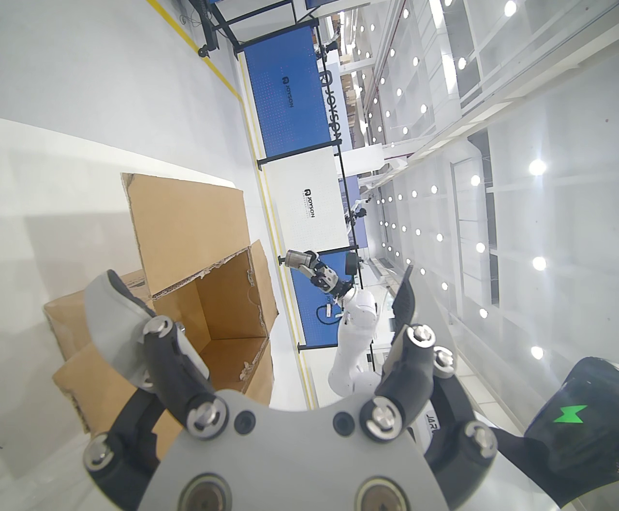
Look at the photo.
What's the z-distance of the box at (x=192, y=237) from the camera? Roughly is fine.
about 0.30 m

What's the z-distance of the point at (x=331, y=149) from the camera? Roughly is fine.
about 2.99 m

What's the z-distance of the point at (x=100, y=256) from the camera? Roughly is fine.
about 0.33 m

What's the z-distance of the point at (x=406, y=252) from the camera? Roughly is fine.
about 7.17 m

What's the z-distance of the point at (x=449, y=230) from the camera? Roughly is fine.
about 5.38 m

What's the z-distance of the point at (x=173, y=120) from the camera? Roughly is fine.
about 1.56 m

